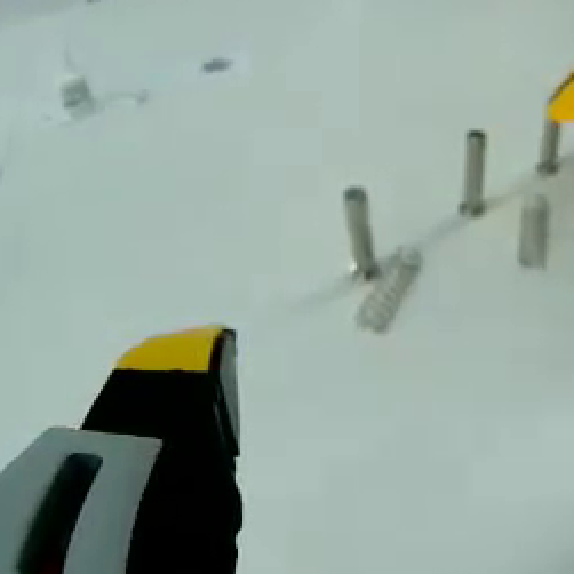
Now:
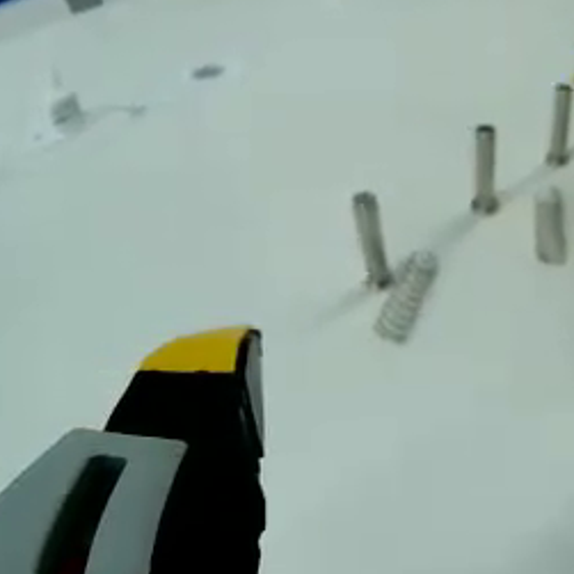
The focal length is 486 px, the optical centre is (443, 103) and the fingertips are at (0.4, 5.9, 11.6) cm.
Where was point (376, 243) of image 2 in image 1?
[364, 236]
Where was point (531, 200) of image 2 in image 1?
[518, 205]
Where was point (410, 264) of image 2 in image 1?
[395, 258]
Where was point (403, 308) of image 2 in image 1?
[386, 300]
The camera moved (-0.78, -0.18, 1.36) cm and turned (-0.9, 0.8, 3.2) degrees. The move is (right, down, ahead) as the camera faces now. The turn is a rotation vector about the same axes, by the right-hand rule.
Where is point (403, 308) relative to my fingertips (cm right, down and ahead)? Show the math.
In image 1: (386, 300)
Lens distortion: large, but it has little effect on this depth
Corrected for the turn = (386, 300) rotated by (0.9, -0.8, -3.2) degrees = (390, 295)
Shift in x = 390 - 403 = -13 px
Pixels from centre = 390 - 443 = -53 px
Depth = (focal length * move right - pixels from centre * move ahead) / shift = (486 * (-0.78) - (-53) * 1.36) / (-13) = (-379.08 - (-72.08)) / (-13) = -307 / (-13) = 23.6 cm
Right of the camera ~ -2.1 cm
Down from the camera ~ 10.6 cm
From the fingertips = (right, down, depth) - fingertips = (-2.1, 10.6, 23.6) - (0.4, 5.9, 11.6) = (-2.5, 4.7, 12.0) cm
If I closed now, would that point be between the fingertips? no
